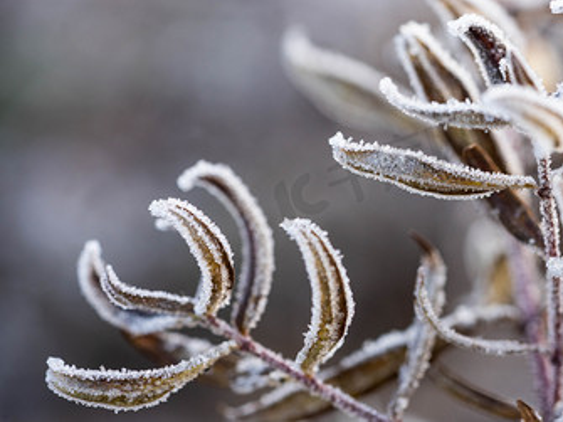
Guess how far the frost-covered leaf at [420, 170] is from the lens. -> 19.5cm.
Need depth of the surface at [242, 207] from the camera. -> About 21.3cm from the camera.
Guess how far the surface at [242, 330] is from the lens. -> 21.4cm, roughly.
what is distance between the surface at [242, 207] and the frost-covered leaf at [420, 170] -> Roughly 3.4cm.
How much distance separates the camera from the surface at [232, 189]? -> Estimated at 21.1cm.
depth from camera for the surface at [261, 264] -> About 21.7cm.
